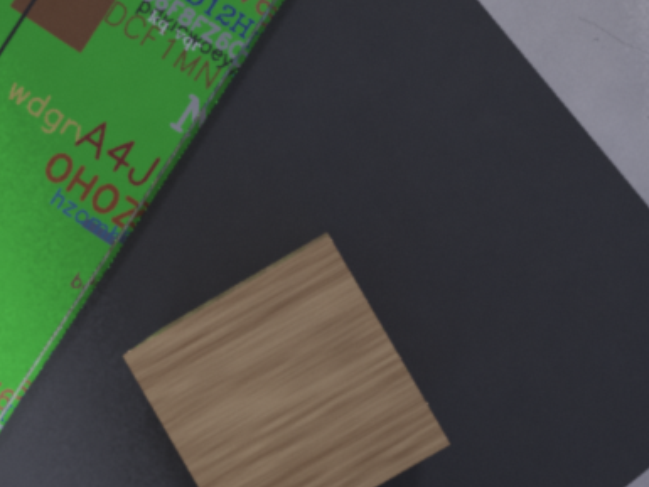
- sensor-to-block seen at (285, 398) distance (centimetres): 20.4
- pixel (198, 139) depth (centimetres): 25.3
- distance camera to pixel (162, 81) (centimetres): 23.8
